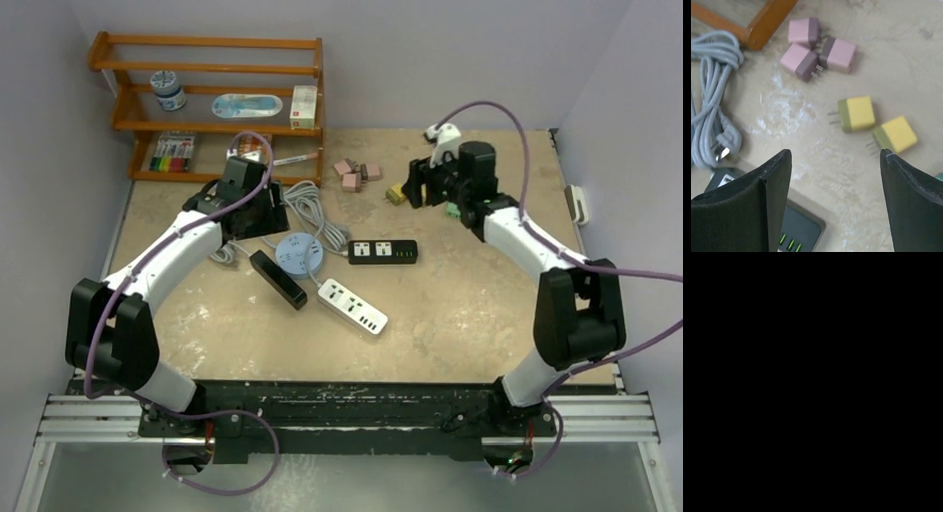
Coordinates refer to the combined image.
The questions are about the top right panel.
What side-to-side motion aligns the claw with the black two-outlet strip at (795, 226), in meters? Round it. left: 0.05 meters
